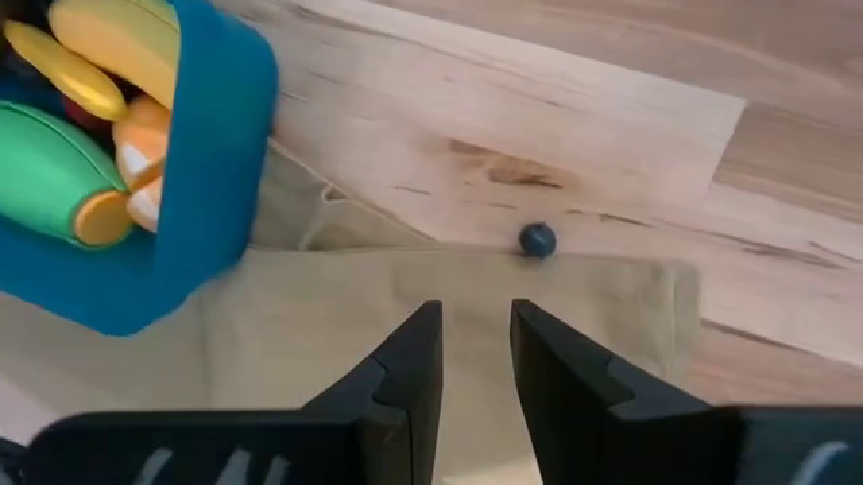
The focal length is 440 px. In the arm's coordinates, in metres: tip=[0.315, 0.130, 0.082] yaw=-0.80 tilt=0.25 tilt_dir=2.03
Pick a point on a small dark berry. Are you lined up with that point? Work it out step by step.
Small dark berry: pixel (538, 240)
Going straight down, the gripper lands at: (513, 230)
Gap right in the picture ≈ 0.011 m
Gap up in the picture ≈ -0.001 m
Picture right, in the arm's axes = (cos(yaw), sin(yaw)) = (cos(-0.80), sin(-0.80)) = (0.697, -0.717)
Picture up, in the arm's axes = (-sin(yaw), cos(yaw)) = (0.717, 0.697)
Move = gap right * picture right + gap up * picture up = 0.011 * (0.697, -0.717) + (-0.001) * (0.717, 0.697) = (0.007, -0.009) m
Goal = tip + move = (0.315, 0.130) + (0.007, -0.009) = (0.322, 0.121) m
Distance to move = sqrt(0.007^2 + (-0.009)^2) = 0.011 m
Lined up (within 0.02 m)? 0.011 < 0.02, so yes
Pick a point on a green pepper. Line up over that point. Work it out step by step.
Green pepper: pixel (47, 177)
Going straight down, the gripper lands at: (513, 230)
Gap right in the picture ≈ -0.187 m
Gap up in the picture ≈ 0.026 m
Picture right, in the arm's axes = (cos(yaw), sin(yaw)) = (cos(-0.80), sin(-0.80)) = (0.697, -0.717)
Picture up, in the arm's axes = (-sin(yaw), cos(yaw)) = (0.717, 0.697)
Move = gap right * picture right + gap up * picture up = -0.187 * (0.697, -0.717) + 0.026 * (0.717, 0.697) = (-0.112, 0.152) m
Goal = tip + move = (0.315, 0.130) + (-0.112, 0.152) = (0.203, 0.282) m
Distance to move = sqrt((-0.112)^2 + 0.152^2) = 0.189 m
Lined up before the move (within 0.02 m)? 0.189 >= 0.02, so no
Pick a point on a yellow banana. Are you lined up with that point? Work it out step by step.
Yellow banana: pixel (115, 42)
Going straight down, the gripper lands at: (513, 230)
Gap right in the picture ≈ -0.152 m
Gap up in the picture ≈ 0.077 m
Picture right, in the arm's axes = (cos(yaw), sin(yaw)) = (cos(-0.80), sin(-0.80)) = (0.697, -0.717)
Picture up, in the arm's axes = (-sin(yaw), cos(yaw)) = (0.717, 0.697)
Move = gap right * picture right + gap up * picture up = -0.152 * (0.697, -0.717) + 0.077 * (0.717, 0.697) = (-0.051, 0.163) m
Goal = tip + move = (0.315, 0.130) + (-0.051, 0.163) = (0.264, 0.293) m
Distance to move = sqrt((-0.051)^2 + 0.163^2) = 0.171 m
Lined up (within 0.02 m)? 0.171 >= 0.02, so no
